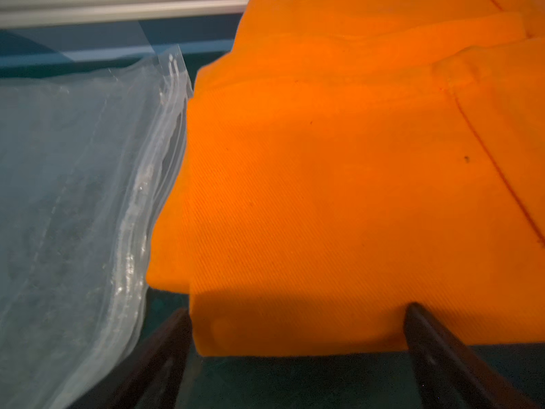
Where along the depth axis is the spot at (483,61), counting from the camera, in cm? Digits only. 11.7
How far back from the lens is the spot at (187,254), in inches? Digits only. 4.3
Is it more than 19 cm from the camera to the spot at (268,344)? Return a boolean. False
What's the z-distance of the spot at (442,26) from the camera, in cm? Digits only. 13.9
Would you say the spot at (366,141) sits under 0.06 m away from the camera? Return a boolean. False
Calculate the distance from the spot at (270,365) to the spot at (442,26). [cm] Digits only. 22.7
